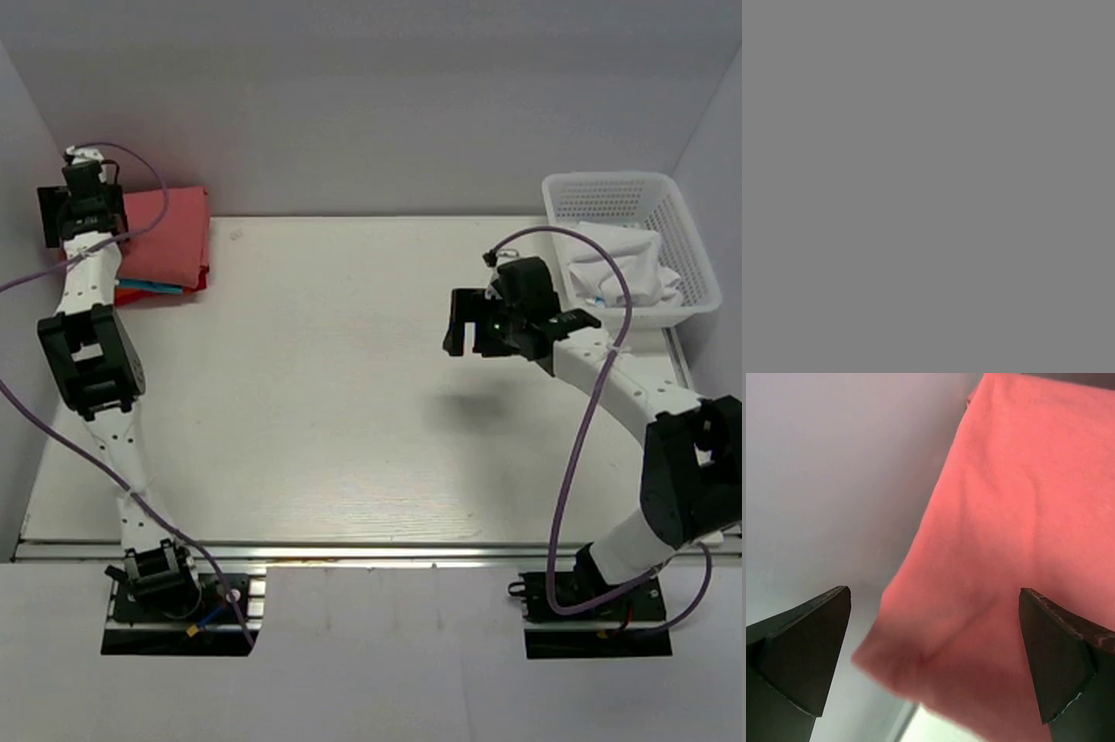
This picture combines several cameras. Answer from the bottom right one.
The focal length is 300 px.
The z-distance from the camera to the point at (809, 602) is 12.0cm.
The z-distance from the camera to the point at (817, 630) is 11.4cm.
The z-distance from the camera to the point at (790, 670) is 9.5cm.
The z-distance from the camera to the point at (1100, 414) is 17.7cm.
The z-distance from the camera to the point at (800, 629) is 10.1cm.
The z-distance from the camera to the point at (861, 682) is 25.2cm.
